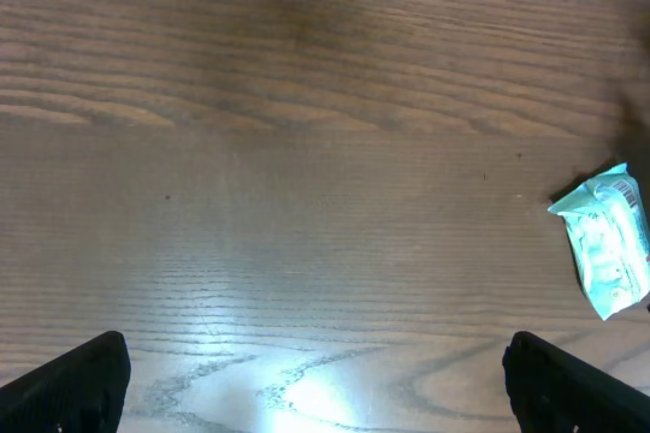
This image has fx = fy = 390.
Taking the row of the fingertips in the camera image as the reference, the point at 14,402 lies below it.
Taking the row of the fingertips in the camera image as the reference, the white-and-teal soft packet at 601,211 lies above it.
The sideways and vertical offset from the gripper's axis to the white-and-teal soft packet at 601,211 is 24 centimeters right and 7 centimeters down.
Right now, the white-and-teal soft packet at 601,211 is 34 centimeters from the gripper tips.
